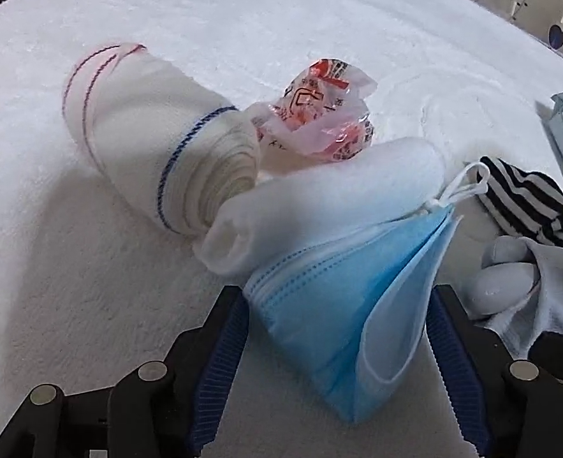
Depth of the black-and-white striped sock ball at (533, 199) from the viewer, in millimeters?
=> 172
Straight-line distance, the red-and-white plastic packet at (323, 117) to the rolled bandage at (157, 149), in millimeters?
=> 55
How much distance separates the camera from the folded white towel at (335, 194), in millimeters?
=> 118
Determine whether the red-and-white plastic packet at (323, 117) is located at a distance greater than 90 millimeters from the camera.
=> yes
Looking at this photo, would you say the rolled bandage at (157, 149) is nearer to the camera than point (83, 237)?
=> yes
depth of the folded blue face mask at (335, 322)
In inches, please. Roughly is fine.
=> 4
